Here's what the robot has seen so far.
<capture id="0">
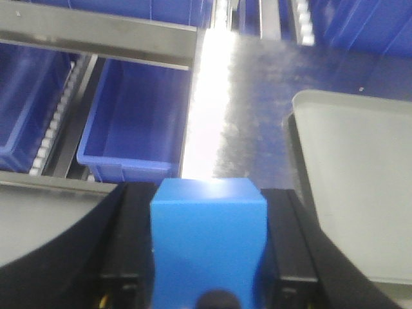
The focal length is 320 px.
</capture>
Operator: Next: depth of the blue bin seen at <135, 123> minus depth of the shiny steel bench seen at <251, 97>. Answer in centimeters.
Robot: The blue bin seen at <135, 123> is 59.9 centimeters farther back.
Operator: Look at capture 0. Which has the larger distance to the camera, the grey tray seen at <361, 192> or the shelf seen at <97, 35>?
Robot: I think the shelf.
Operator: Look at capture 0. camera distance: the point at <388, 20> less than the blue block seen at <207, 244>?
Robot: no
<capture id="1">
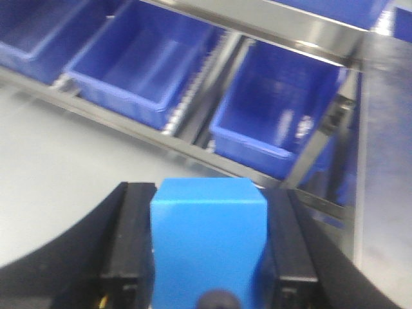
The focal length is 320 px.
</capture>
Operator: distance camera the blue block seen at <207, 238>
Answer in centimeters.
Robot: Maybe 9.4 centimeters.
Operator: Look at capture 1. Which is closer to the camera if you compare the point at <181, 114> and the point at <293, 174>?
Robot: The closer one is the point at <293, 174>.
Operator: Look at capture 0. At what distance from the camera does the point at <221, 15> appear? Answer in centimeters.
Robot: 59.3 centimeters, roughly.
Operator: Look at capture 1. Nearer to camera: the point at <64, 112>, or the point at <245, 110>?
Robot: The point at <245, 110> is in front.
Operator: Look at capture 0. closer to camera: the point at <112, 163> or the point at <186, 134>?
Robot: That would be the point at <186, 134>.
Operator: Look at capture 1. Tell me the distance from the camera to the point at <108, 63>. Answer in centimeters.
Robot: Roughly 115.3 centimeters.
